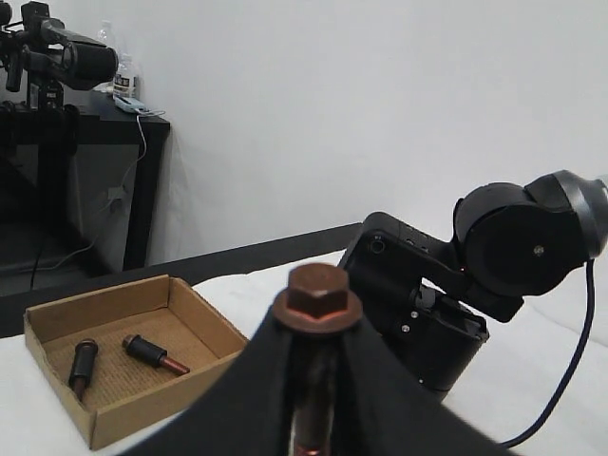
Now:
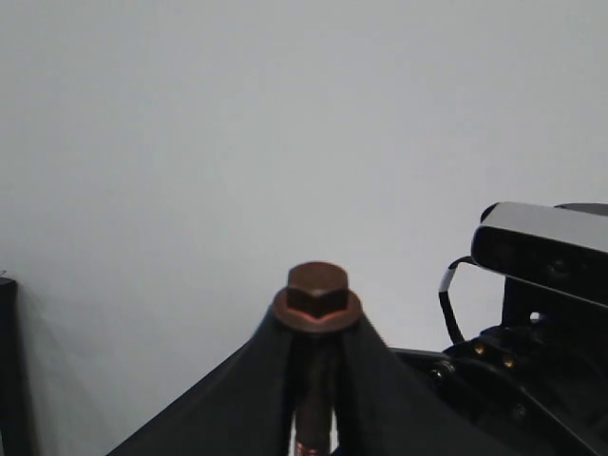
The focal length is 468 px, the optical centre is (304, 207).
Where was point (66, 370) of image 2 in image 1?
[188, 209]
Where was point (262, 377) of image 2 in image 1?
on the gripper
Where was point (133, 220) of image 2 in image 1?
[278, 93]
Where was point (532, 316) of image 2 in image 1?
moved
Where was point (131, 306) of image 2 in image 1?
[254, 169]
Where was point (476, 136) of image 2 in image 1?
out of view
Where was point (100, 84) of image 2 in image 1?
out of view
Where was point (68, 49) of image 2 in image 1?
out of view
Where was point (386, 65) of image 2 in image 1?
out of view
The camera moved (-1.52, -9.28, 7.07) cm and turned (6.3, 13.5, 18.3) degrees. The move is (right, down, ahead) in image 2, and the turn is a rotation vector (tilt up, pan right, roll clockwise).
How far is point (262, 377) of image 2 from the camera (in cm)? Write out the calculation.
Same point in image 1: it moves with the camera, so can't triangulate
Depth by eye ≈ 8.2 cm
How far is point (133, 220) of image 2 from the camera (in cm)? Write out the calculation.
Same point in image 1: (278, 93)
Lens distortion: small
Without the rotation = (278, 93) rotated by (-6.3, -13.5, -18.3) degrees = (139, 174)
Shift in y = 174 − 220 = -46 px
Pixels from centre = 174 − 207 = -33 px
Depth = (focal length × move down − pixels from centre × move ahead) / shift = (468 × (-9.28) − (-33) × 7.07) / (-46) = (-4343.04 − (-233.31)) / (-46) = -4109.73 / (-46) = 89.3 cm
